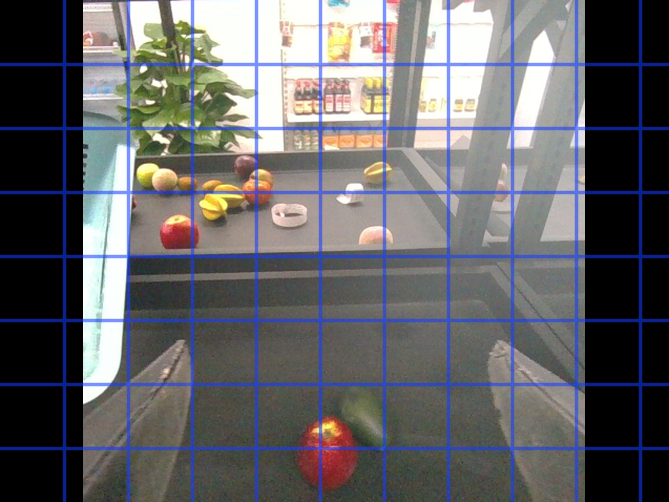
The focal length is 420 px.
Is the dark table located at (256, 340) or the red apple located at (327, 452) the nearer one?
The red apple
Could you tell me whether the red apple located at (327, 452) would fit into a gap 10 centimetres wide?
Yes
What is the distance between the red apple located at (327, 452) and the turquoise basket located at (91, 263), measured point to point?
38 centimetres
